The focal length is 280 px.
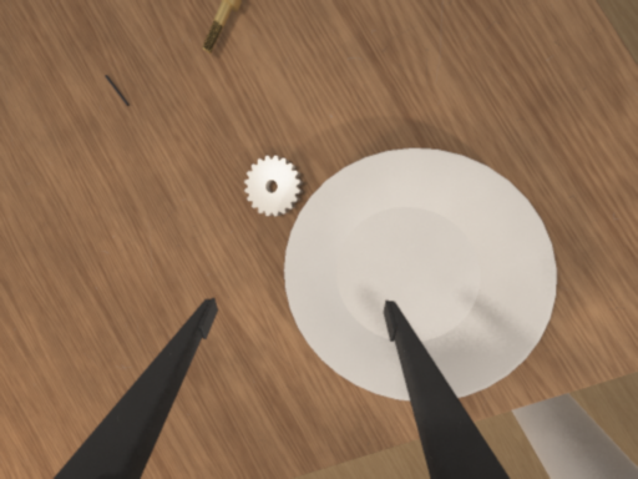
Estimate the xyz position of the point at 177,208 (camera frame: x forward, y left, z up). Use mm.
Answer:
(304, 154, 33)

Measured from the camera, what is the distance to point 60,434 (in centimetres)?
39.9

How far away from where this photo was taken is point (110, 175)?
0.322m

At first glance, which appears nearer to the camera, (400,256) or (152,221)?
(400,256)

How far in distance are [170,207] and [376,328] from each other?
0.251 meters

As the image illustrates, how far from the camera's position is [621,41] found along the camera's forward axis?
0.635 ft

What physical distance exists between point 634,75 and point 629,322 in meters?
0.177

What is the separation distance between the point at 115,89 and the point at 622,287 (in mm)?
499

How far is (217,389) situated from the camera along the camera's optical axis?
12.52 inches

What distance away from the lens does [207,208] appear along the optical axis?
11.58 inches

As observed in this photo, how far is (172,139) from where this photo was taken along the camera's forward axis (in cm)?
29.5

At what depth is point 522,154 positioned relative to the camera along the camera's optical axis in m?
0.216

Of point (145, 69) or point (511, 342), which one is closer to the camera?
point (511, 342)

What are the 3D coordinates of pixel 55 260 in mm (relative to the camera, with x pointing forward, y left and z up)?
(361, 341, -27)

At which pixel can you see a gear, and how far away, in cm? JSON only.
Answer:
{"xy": [263, 181], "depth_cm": 26.5}

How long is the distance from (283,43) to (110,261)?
12.26 inches

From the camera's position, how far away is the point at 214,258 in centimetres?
29.9

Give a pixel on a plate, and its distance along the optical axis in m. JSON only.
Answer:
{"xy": [424, 261], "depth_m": 0.240}

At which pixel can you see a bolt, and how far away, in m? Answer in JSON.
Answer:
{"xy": [219, 23], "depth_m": 0.254}
